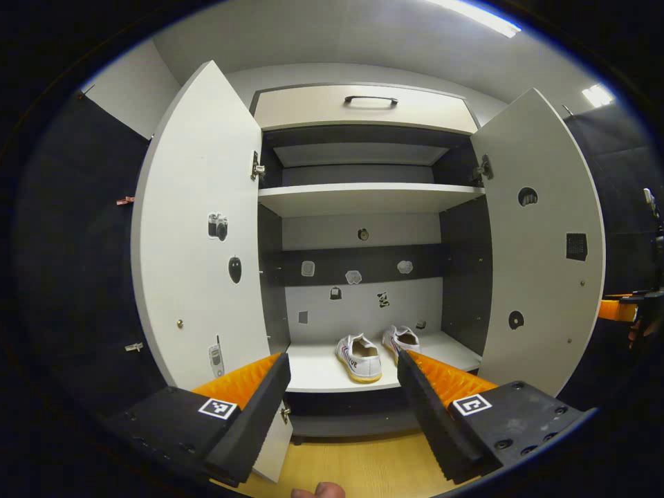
### Distance, the spot at pixel (203, 353) to the spot at pixel (328, 203) in inches? Format: JSON
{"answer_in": 16.9}

### Tell me if the spot at pixel (304, 203) is farther away than the spot at pixel (203, 353). Format: JSON
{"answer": true}

### How much distance lies between the spot at pixel (304, 203) and the spot at pixel (496, 255), point to point in inches? Format: JSON
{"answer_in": 17.5}

